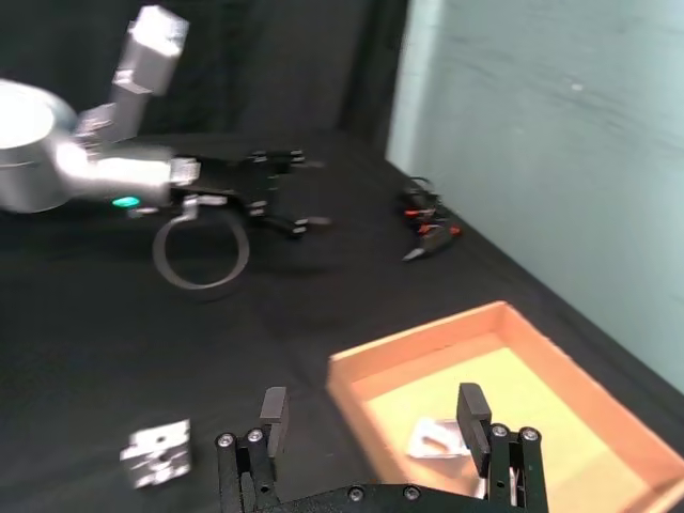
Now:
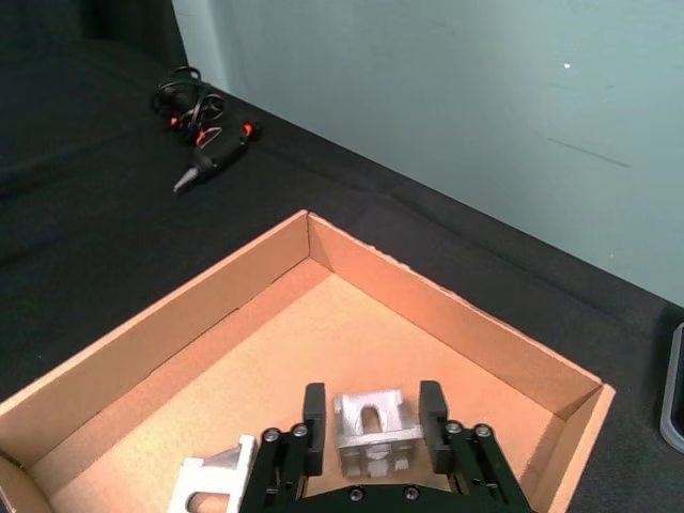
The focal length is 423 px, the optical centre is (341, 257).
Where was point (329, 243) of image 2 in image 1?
[512, 327]
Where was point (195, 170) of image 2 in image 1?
[420, 250]
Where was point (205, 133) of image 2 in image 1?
[428, 227]
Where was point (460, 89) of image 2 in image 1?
[612, 239]
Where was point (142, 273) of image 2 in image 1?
[385, 306]
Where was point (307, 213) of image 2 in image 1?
[504, 304]
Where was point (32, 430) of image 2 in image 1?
[348, 371]
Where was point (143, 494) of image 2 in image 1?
[394, 427]
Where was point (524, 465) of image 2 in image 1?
[622, 505]
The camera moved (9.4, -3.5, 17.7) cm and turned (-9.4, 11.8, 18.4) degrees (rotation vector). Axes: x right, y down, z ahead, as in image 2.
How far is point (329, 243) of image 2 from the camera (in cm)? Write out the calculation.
In image 1: (512, 327)
Lens distortion: small
Without the rotation = (512, 327) rotated by (9.4, -11.8, -18.4) degrees = (419, 216)
Shift in x = 419 - 329 = 90 px
Pixels from centre = 419 - 341 = 78 px
Depth = (focal length * move right - pixels from centre * move ahead) / shift = (423 * 9.4 - 78 * 17.7) / 90 = (3976.2 - 1380.6) / 90 = 2595.6 / 90 = 28.8 cm
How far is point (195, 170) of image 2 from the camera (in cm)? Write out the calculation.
In image 1: (420, 250)
Lens distortion: small
Without the rotation = (420, 250) rotated by (9.4, -11.8, -18.4) degrees = (317, 170)
Shift in x = 317 - 195 = 122 px
Pixels from centre = 317 - 341 = -24 px
Depth = (focal length * move right - pixels from centre * move ahead) / shift = (423 * 9.4 - (-24) * 17.7) / 122 = (3976.2 - (-424.8)) / 122 = 4401 / 122 = 36.1 cm
